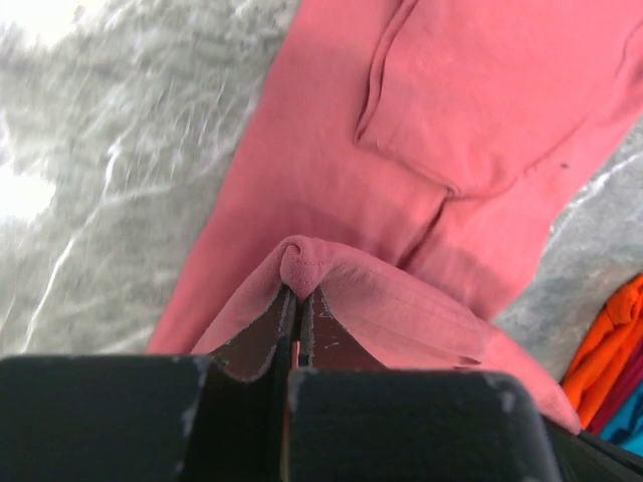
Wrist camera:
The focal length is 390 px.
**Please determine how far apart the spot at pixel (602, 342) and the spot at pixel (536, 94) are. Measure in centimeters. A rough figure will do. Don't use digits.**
Thirty-one centimetres.

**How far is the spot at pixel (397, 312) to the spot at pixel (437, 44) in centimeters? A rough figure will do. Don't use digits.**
Thirteen centimetres.

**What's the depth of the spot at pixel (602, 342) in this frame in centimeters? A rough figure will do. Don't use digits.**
Forty centimetres.

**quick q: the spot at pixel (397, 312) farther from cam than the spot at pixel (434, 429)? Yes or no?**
Yes.

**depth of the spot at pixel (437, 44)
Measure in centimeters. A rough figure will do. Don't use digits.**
Nineteen centimetres.

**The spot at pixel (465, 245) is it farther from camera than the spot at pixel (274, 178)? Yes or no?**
Yes.

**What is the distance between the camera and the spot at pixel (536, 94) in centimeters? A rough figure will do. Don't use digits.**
Twenty-two centimetres.

